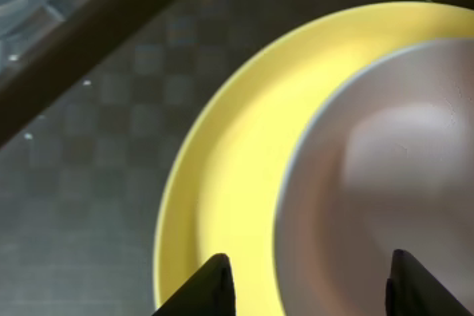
**Gripper needs to go left or right to reach the yellow plate at pixel [216, 218]?**
Left.

**Advance the TCP 2 inches along its approach direction: would it remain short of the yellow plate at pixel [216, 218]? (Y/N)**
Y.

